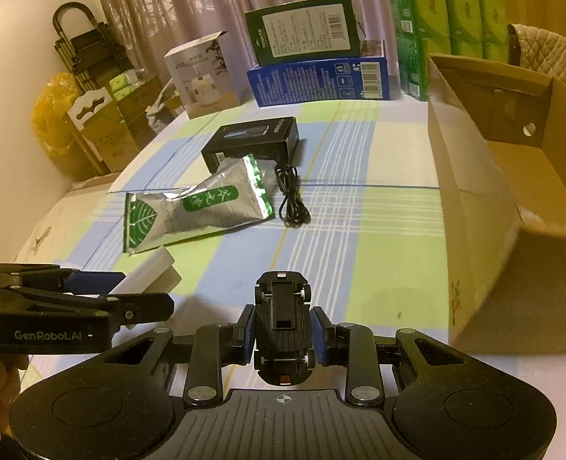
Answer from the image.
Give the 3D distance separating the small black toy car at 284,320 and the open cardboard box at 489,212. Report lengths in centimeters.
11.8 cm.

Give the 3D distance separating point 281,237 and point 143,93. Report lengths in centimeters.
127.1 cm.

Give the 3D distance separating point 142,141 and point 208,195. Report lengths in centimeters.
107.2 cm.

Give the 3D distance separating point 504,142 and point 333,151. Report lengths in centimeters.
27.9 cm.

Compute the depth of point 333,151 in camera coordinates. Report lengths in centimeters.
38.1 cm.

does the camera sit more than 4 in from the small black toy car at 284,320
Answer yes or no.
Yes.

